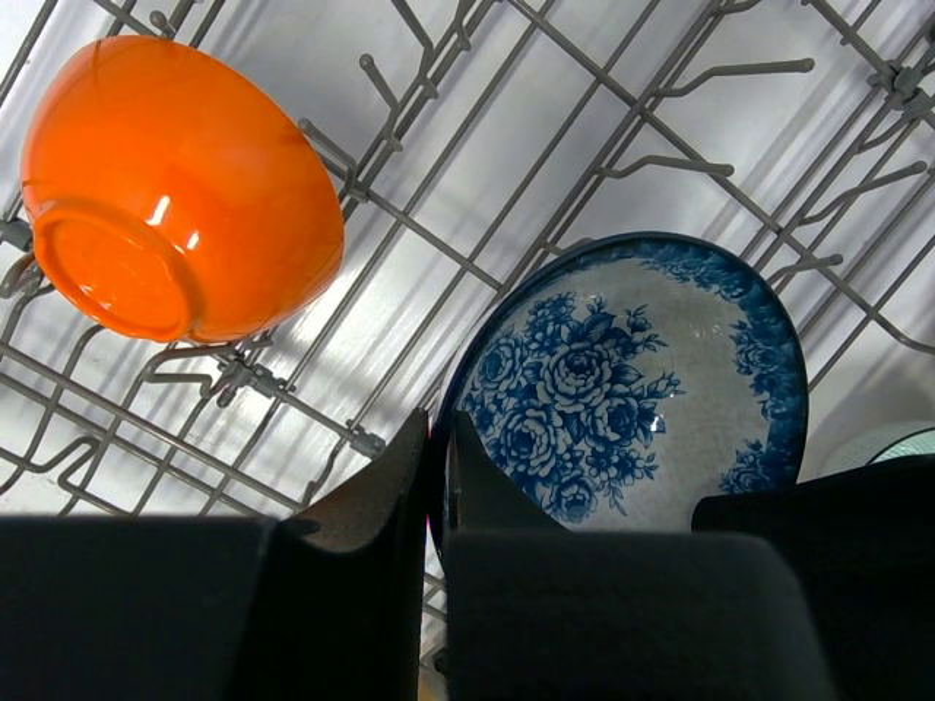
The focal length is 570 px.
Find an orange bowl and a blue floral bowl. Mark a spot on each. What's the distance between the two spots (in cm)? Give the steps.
Orange bowl: at (176, 190), depth: about 17.4 cm
Blue floral bowl: at (643, 380), depth: about 19.6 cm
Difference across the image: about 16.1 cm
Depth difference = 19.6 - 17.4 = 2.2 cm
Total distance = sqrt(difference across the image^2 + depth difference^2) = sqrt(16.1^2 + 2.2^2) = 16.2 cm
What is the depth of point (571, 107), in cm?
29.3
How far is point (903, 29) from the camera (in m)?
0.29
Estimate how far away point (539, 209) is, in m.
0.30
